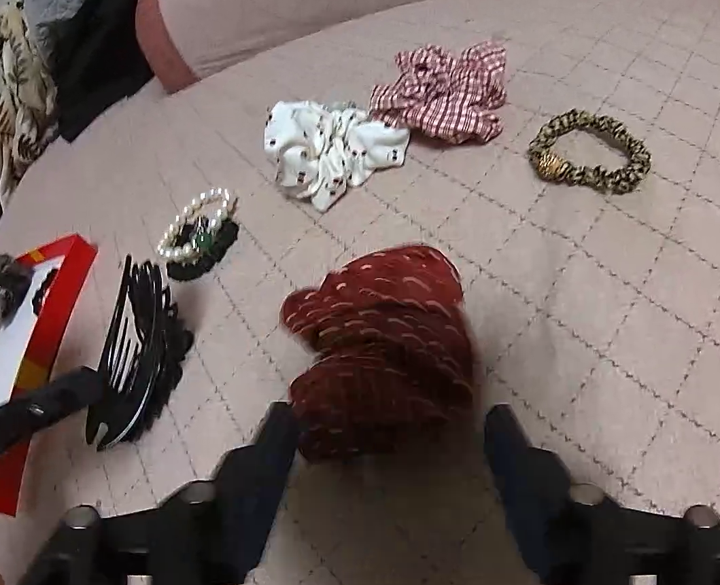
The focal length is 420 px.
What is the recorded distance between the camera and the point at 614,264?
0.15m

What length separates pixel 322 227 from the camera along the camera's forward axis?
0.24m

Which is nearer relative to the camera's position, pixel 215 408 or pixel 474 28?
pixel 215 408

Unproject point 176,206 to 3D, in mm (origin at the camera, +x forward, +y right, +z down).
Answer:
(319, -152, -72)

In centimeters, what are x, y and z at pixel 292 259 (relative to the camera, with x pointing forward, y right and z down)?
(23.3, -3.8, -1.9)

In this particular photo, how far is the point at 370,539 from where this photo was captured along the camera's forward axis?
13.9 cm

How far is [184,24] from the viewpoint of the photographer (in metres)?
0.46

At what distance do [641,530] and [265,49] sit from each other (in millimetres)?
596

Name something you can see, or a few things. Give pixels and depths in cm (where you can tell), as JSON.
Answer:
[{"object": "dark red dotted scrunchie", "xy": [383, 350]}, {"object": "leopard scrunchie", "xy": [589, 160], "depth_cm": 18.5}, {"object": "red checked scrunchie", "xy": [444, 92], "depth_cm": 22.2}]

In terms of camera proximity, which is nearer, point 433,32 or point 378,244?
point 378,244

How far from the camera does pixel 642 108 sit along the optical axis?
0.19 meters

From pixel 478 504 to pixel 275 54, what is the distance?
0.48 meters

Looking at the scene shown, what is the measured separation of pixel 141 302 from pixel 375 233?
0.432ft

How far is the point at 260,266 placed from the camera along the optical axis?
240 mm

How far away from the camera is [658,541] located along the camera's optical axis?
5.5cm

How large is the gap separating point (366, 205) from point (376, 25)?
10.32 inches

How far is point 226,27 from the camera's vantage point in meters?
0.46
